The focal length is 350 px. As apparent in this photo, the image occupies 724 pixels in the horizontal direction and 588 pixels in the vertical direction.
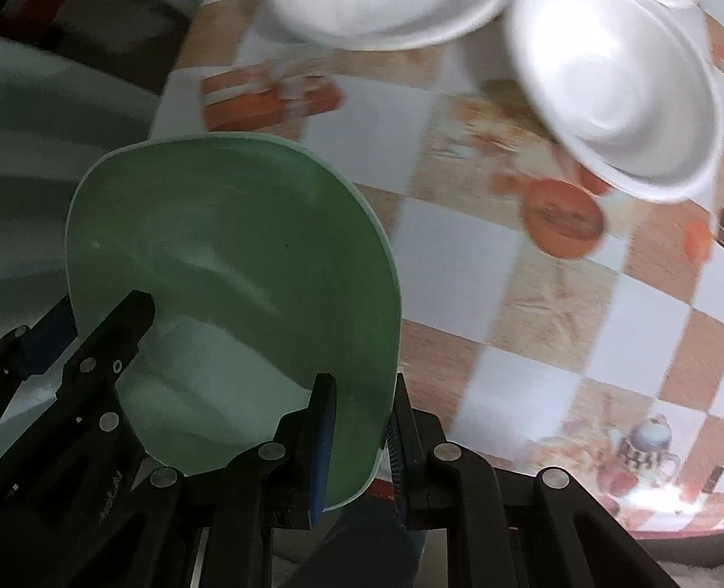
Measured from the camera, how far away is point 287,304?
0.118 m

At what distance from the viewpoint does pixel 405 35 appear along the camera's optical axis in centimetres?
13.9

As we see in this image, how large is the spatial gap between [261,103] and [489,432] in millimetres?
211

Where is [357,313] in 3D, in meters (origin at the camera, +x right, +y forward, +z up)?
(-0.001, 0.106, -0.006)

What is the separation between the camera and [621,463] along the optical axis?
148 millimetres

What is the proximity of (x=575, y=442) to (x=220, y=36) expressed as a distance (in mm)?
318

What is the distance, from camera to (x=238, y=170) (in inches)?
3.81

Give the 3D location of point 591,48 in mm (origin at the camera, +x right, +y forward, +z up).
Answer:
(125, 125, 131)

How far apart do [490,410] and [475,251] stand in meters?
0.079

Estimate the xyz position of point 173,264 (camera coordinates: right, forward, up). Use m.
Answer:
(-0.068, 0.115, 0.010)

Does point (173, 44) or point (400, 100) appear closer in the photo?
point (400, 100)

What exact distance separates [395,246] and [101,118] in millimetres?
542

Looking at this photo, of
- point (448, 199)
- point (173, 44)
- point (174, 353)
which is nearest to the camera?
point (174, 353)

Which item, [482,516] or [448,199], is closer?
[482,516]

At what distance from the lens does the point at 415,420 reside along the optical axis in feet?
0.289

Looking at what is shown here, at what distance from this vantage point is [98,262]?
4.02 inches

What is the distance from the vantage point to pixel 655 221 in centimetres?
13.2

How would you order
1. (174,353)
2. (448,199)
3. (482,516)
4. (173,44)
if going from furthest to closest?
(173,44) > (448,199) > (174,353) > (482,516)

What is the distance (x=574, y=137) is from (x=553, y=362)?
0.109 meters

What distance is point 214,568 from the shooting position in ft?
0.130

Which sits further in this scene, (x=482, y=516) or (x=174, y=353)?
(x=174, y=353)

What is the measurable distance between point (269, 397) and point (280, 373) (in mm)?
11

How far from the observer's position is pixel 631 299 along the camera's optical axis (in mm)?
140
